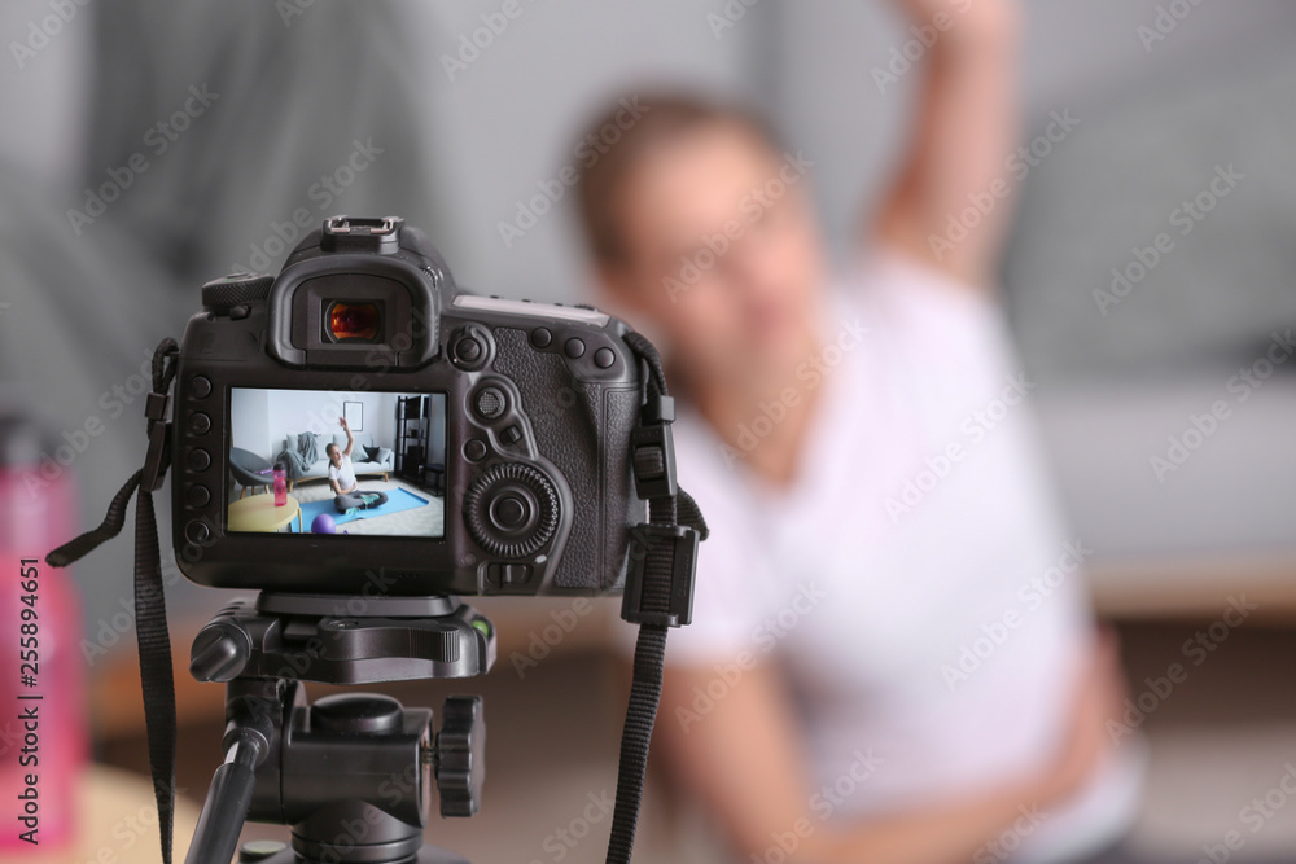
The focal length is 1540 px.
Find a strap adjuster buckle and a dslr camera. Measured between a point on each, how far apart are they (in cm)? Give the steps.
Strap adjuster buckle: pixel (661, 575), depth: about 48.2 cm
Dslr camera: pixel (412, 426), depth: about 47.8 cm
Offset in the image plane: about 9.0 cm
Depth offset = 48.2 - 47.8 = 0.4 cm
Total distance = sqrt(offset in the image plane^2 + depth offset^2) = sqrt(9.0^2 + 0.4^2) = 9.0 cm
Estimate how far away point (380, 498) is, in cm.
47.8
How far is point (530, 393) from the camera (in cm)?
48.7
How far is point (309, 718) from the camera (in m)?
0.50
